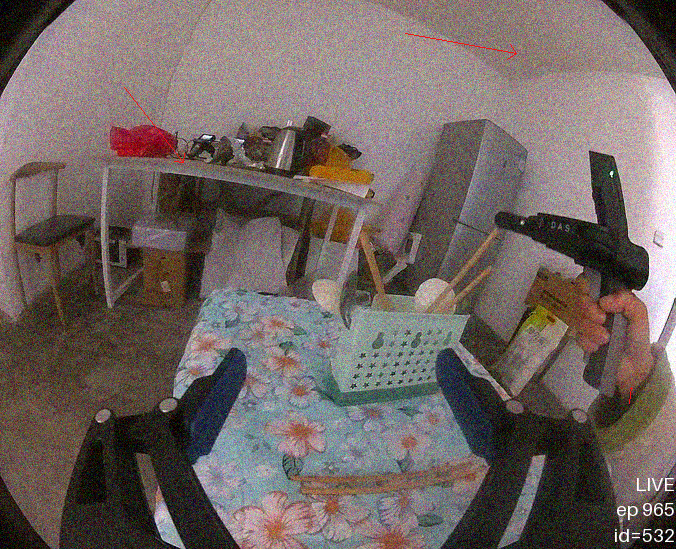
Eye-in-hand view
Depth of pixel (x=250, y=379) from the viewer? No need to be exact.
12 inches
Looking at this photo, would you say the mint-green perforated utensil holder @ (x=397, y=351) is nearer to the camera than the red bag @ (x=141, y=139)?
yes
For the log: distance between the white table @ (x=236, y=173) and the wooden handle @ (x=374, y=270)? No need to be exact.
27 inches
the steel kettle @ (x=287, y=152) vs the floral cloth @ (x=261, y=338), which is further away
the steel kettle
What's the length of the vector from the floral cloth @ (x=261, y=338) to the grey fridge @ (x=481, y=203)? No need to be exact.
76 inches
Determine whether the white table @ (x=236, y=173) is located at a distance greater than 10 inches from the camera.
yes
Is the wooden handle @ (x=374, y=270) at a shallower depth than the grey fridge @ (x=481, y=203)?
yes
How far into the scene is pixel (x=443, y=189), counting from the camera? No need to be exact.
75 inches
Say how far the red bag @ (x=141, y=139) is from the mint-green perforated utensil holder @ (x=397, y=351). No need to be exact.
43 inches
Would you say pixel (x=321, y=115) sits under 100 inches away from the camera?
yes
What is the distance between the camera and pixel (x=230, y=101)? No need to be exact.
63 inches
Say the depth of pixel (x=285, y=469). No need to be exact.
8 inches
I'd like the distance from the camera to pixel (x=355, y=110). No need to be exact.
71 inches
